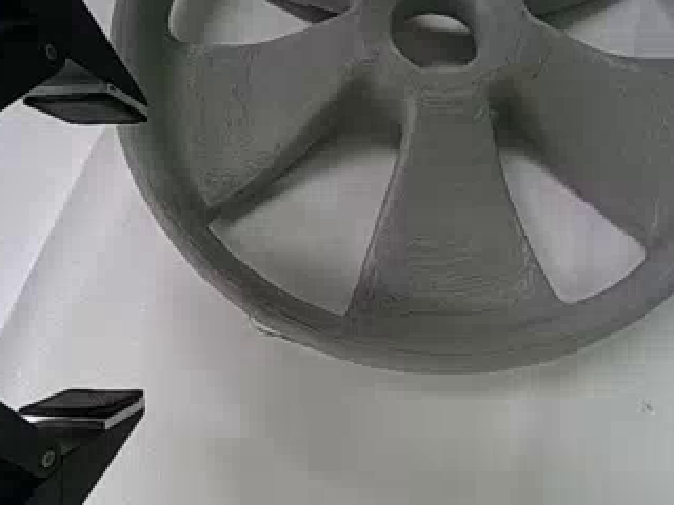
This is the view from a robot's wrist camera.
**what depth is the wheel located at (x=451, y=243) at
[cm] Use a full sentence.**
The wheel located at (x=451, y=243) sits 20 cm from the camera.

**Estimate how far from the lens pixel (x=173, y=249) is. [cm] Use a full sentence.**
Pixel (x=173, y=249) lies at roughly 23 cm from the camera.

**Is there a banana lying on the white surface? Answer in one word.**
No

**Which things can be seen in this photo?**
A grey spoked wheel, two black gripper fingers and a pale surface are in view.

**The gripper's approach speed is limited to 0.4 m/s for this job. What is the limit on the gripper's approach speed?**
The approach speed is limited to 0.4 m/s.

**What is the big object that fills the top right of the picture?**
It is a grey spoked wheel.

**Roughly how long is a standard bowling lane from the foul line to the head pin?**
About 18 metres (60 feet)

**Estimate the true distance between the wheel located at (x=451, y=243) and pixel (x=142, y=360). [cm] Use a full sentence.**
The estimated distance from pixel (x=142, y=360) to the wheel located at (x=451, y=243) is 16 cm.

